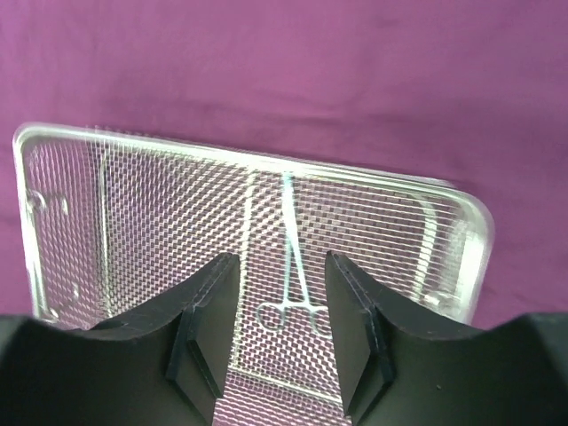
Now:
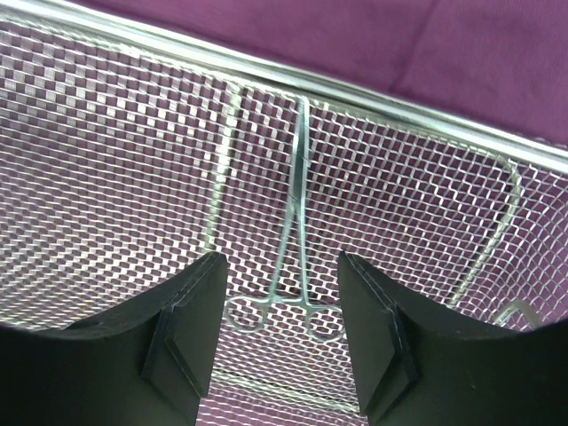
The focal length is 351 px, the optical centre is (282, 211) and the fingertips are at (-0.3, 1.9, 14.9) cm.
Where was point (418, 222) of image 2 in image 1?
[372, 246]
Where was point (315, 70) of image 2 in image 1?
[292, 155]
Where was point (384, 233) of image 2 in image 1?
[352, 256]
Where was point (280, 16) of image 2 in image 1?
[270, 131]
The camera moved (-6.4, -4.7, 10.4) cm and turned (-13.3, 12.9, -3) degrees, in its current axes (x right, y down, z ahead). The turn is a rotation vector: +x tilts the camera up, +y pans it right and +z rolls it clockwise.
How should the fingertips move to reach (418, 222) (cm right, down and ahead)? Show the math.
In image 1: (372, 246)
Lens distortion: small
With the camera's turn undone = (372, 246) rotated by (13.3, -12.9, 3) degrees = (291, 167)
Disparity in x = 291 − 418 = -127 px
Pixels from centre = 291 − 282 = 9 px
Depth = (focal length × move right − pixels from centre × move ahead) ÷ disparity = (351 × (-6.4) − 9 × 10.4) ÷ (-127) = (-2246.4 − 93.6) ÷ (-127) = -2340 ÷ (-127) = 18.4 cm
Right of the camera = (x − centre x) × depth ÷ focal length = (418 − 282) × 18.4 ÷ 351 = 7.1 cm
Down from the camera = (y − centre y) × depth ÷ focal length = (222 − 211) × 18.4 ÷ 351 = 0.6 cm
Offset = (right, down, depth) − fingertips = (7.1, 0.6, 18.4) − (-0.3, 1.9, 14.9) = (7.4, -1.3, 3.5) cm
Between the fingers? no
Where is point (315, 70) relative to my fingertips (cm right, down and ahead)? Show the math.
In image 1: (292, 155)
Lens distortion: small
With the camera's turn undone = (292, 155) rotated by (13.3, -12.9, 3) degrees = (215, 63)
Disparity in x = 215 − 315 = -100 px
Pixels from centre = 215 − 282 = -67 px
Depth = (focal length × move right − pixels from centre × move ahead) ÷ disparity = (351 × (-6.4) − (-67) × 10.4) ÷ (-100) = (-2246.4 − (-696.8)) ÷ (-100) = -1549.6 ÷ (-100) = 15.5 cm
Right of the camera = (x − centre x) × depth ÷ focal length = (315 − 282) × 15.5 ÷ 351 = 1.5 cm
Down from the camera = (y − centre y) × depth ÷ focal length = (70 − 211) × 15.5 ÷ 351 = -6.2 cm
Offset = (right, down, depth) − fingertips = (1.5, -6.2, 15.5) − (-0.3, 1.9, 14.9) = (1.8, -8.1, 0.6) cm
Between the fingers? no
